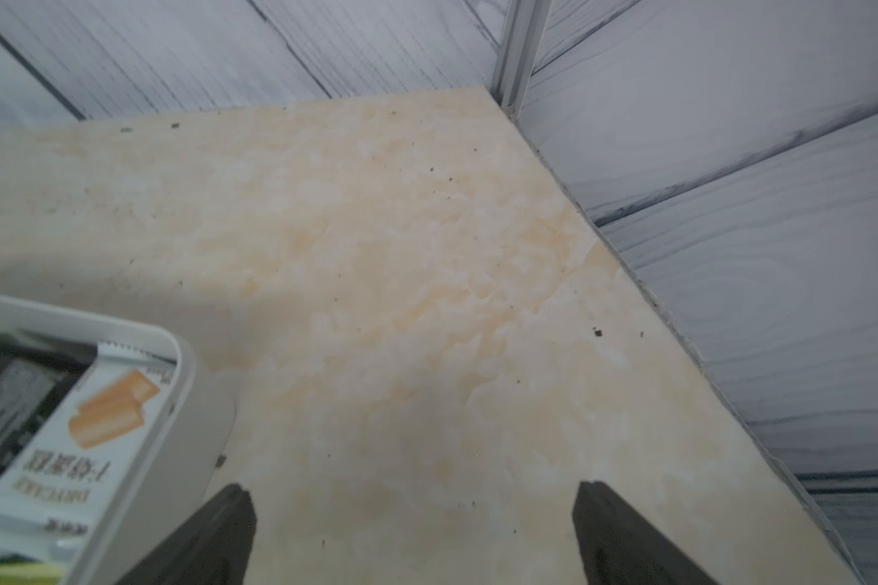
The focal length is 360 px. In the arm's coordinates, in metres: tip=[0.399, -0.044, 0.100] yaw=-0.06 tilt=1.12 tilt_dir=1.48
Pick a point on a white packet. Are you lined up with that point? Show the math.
White packet: pixel (79, 432)
Spot straight below the gripper: (405, 522)
Error right in the image ≈ -0.132 m
Error up in the image ≈ 0.022 m
Image right, in the arm's axes = (cos(yaw), sin(yaw)) = (cos(-0.06), sin(-0.06)) = (0.998, -0.060)
Image up, in the arm's axes = (-sin(yaw), cos(yaw)) = (0.060, 0.998)
Move = error right × image right + error up × image up = -0.132 × (0.998, -0.060) + 0.022 × (0.060, 0.998) = (-0.130, 0.030) m
Target = tip + move = (0.399, -0.044) + (-0.130, 0.030) = (0.269, -0.014) m
Length of the move = √((-0.130)² + 0.030²) = 0.133 m
Lined up (within 0.02 m)? 0.133 ≥ 0.02, so no
